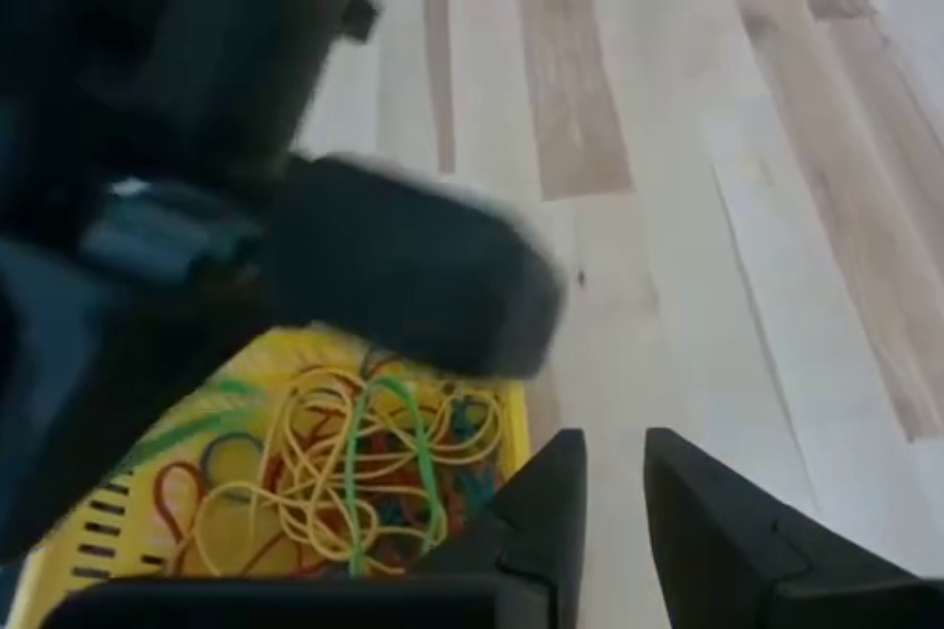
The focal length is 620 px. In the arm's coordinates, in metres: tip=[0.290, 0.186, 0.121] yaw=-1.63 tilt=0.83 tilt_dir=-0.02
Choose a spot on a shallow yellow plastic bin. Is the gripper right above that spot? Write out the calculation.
Shallow yellow plastic bin: at (78, 559)
Going straight down, the gripper lands at: (599, 562)
Gap right in the picture ≈ -0.165 m
Gap up in the picture ≈ -0.007 m
Picture right, in the arm's axes = (cos(yaw), sin(yaw)) = (cos(-1.63), sin(-1.63)) = (-0.059, -0.998)
Picture up, in the arm's axes = (-sin(yaw), cos(yaw)) = (0.998, -0.059)
Move = gap right · picture right + gap up · picture up = -0.165 · (-0.059, -0.998) + (-0.007) · (0.998, -0.059) = (0.003, 0.165) m
Goal = tip + move = (0.290, 0.186) + (0.003, 0.165) = (0.293, 0.351) m
Distance to move = √(0.003² + 0.165²) = 0.165 m
Lined up (within 0.02 m)? 0.165 ≥ 0.02, so no
